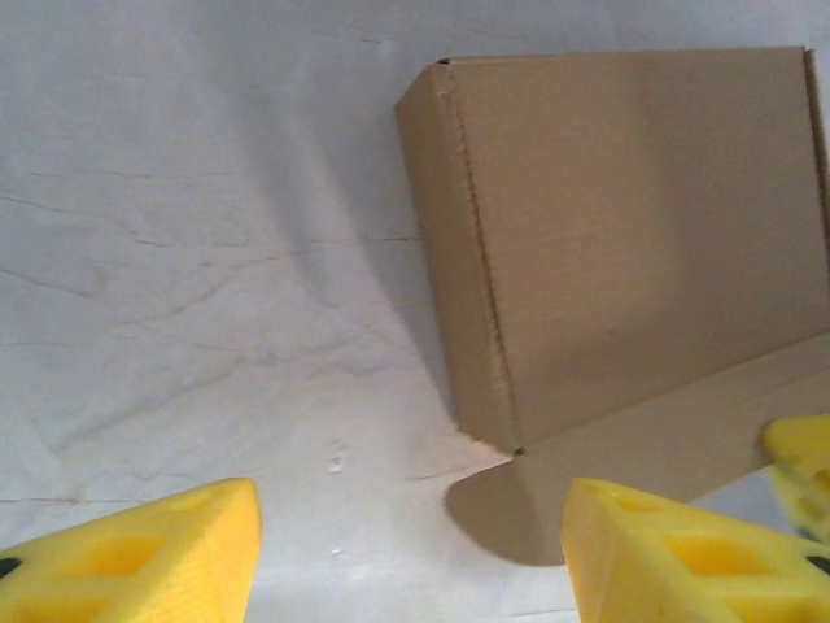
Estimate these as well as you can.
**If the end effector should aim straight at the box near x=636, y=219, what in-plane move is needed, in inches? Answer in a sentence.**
You'd go 4 inches to the right and 1 inch up.

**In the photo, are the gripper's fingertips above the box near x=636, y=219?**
No.

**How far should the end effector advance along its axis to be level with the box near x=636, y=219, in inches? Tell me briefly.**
The box near x=636, y=219: 5 inches.

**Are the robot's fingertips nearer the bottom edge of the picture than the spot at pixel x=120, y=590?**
No.

